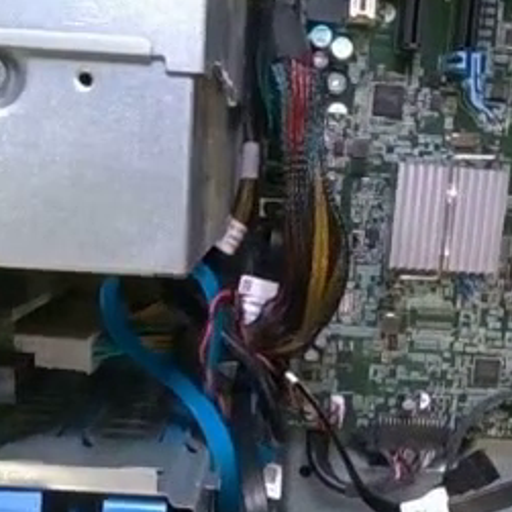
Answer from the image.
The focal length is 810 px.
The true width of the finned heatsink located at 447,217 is 0.044 m.
